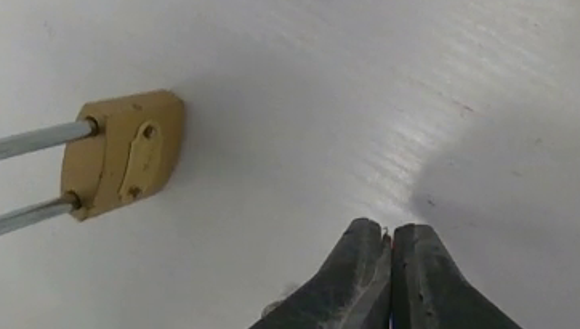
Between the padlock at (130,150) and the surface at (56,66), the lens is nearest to the padlock at (130,150).
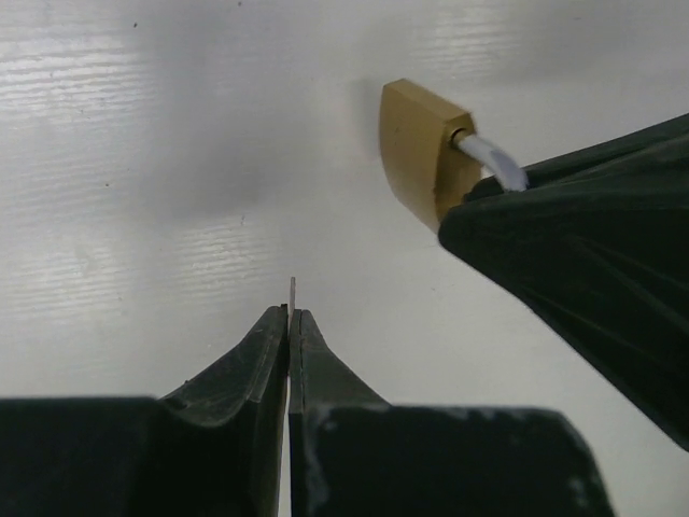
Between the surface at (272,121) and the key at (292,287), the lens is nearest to the surface at (272,121).
